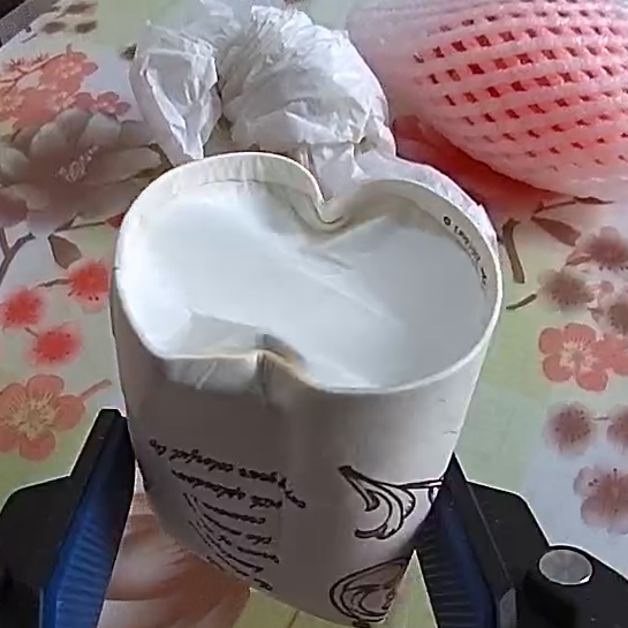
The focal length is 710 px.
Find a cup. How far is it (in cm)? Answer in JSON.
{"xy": [301, 340], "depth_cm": 8.3}
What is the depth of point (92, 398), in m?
0.204
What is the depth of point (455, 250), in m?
0.090
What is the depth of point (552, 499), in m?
0.170
